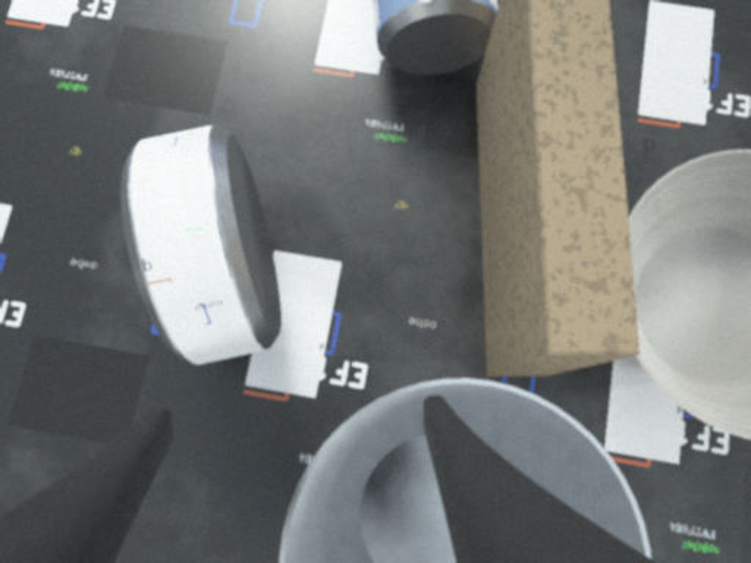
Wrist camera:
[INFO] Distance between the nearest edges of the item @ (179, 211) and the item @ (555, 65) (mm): 83 mm
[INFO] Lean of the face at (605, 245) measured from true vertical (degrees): 90 degrees
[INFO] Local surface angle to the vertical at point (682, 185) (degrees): 29 degrees
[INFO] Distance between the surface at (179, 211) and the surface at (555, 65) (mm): 121 mm
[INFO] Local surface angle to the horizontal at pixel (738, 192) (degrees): 60 degrees
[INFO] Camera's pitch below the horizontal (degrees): 78 degrees
